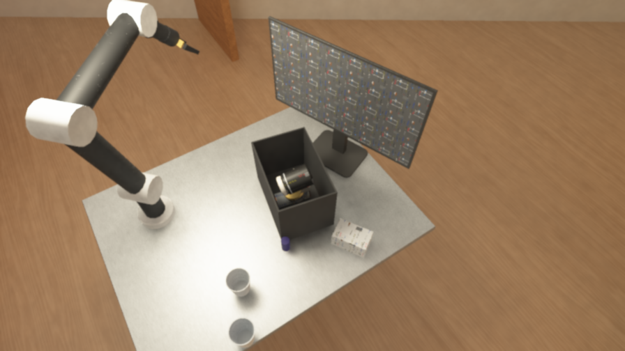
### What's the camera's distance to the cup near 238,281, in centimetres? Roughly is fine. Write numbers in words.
One hundred thirty-one centimetres

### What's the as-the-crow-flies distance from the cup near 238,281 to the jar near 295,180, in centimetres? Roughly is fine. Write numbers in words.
Thirty-nine centimetres

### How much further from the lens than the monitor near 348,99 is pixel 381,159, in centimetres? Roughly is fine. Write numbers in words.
One hundred ten centimetres

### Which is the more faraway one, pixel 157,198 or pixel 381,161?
Pixel 381,161

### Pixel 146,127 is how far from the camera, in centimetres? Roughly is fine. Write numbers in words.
Two hundred fifty-eight centimetres

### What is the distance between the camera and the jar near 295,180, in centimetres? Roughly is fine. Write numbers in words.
One hundred twenty-nine centimetres

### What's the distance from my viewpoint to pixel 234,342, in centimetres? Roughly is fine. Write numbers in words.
One hundred fifteen centimetres

